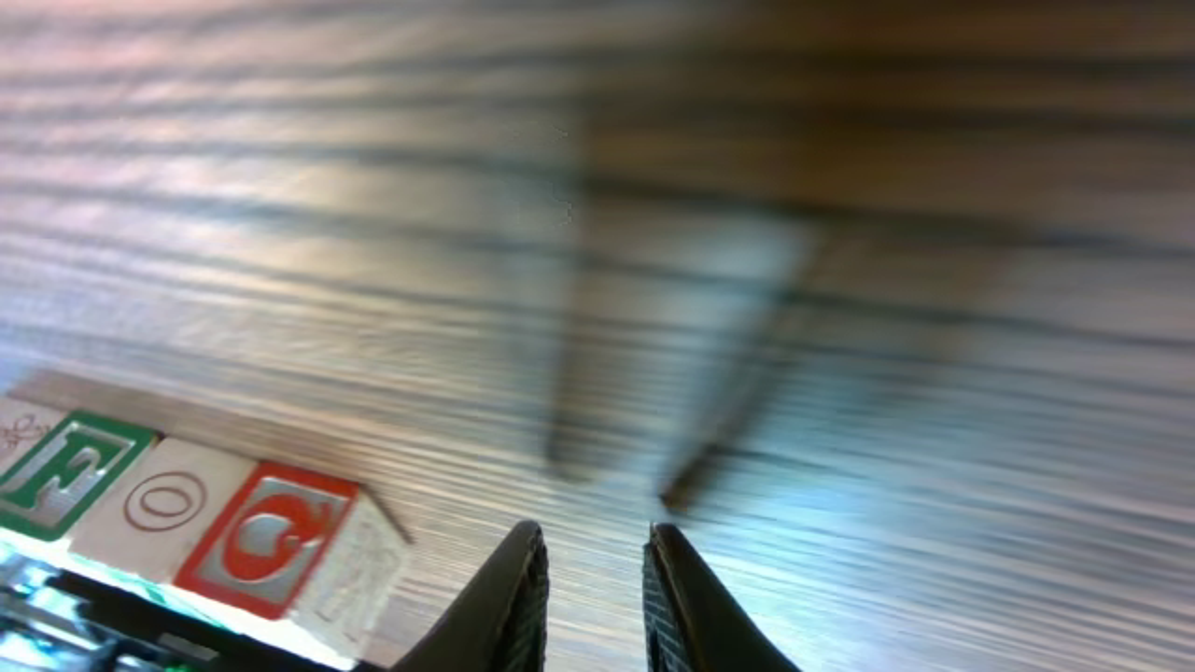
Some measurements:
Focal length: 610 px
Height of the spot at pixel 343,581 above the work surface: 0.7 inches
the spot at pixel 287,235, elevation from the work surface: 0.0 inches
